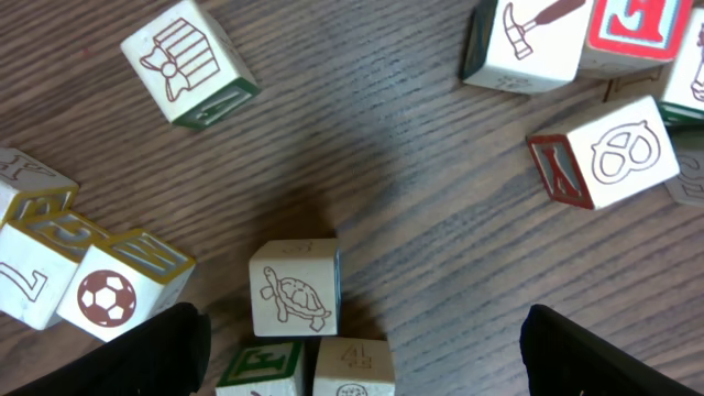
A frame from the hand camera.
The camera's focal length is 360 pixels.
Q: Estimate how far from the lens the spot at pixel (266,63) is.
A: approximately 14.5cm
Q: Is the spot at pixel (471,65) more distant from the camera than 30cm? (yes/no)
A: no
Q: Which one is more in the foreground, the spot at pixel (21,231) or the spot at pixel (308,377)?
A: the spot at pixel (21,231)
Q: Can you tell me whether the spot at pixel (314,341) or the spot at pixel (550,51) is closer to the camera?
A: the spot at pixel (550,51)
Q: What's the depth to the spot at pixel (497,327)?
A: approximately 15.8cm
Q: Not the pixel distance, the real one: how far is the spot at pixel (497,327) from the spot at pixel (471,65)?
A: approximately 11.1cm
